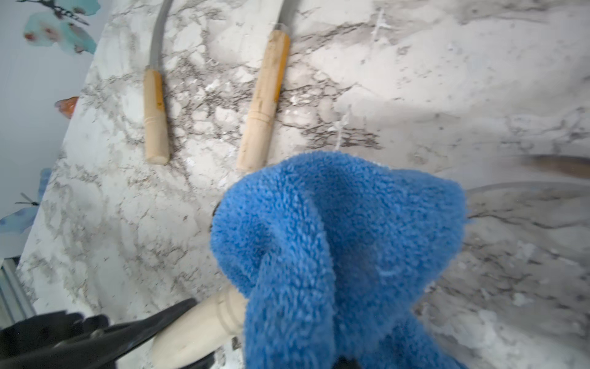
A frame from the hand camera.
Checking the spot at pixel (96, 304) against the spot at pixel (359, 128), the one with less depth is the spot at pixel (359, 128).
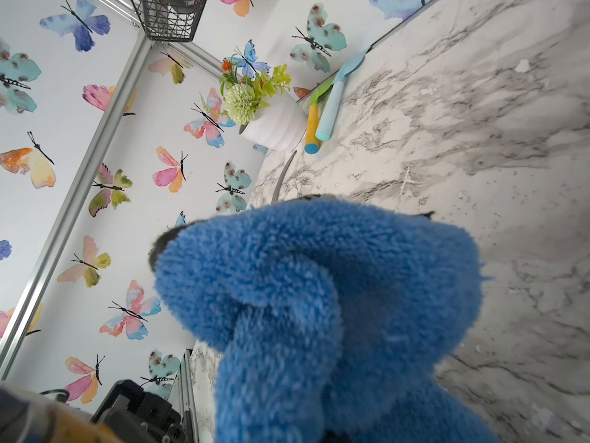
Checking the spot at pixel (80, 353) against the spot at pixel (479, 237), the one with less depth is the spot at pixel (479, 237).
